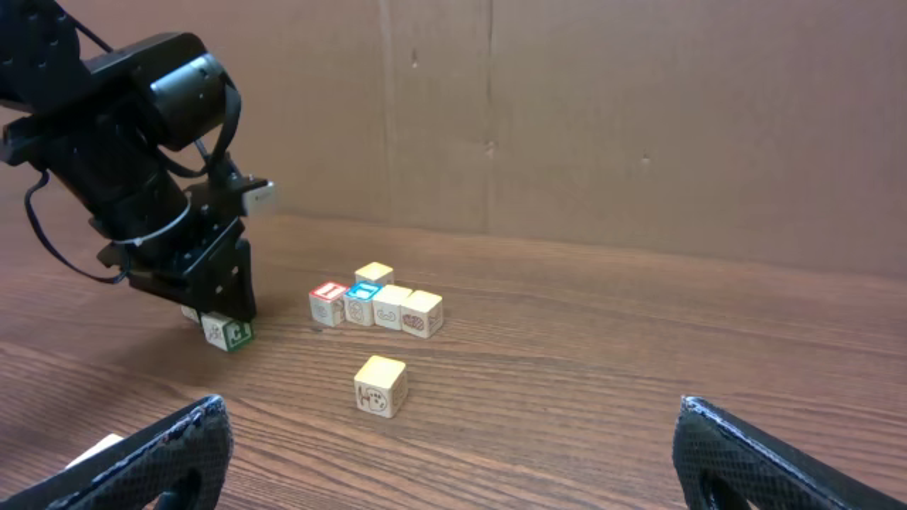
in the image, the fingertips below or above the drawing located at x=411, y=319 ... Below.
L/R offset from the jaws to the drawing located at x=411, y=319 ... 4 centimeters left.
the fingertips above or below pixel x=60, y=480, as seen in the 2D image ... Above.
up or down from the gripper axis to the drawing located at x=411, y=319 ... Down.
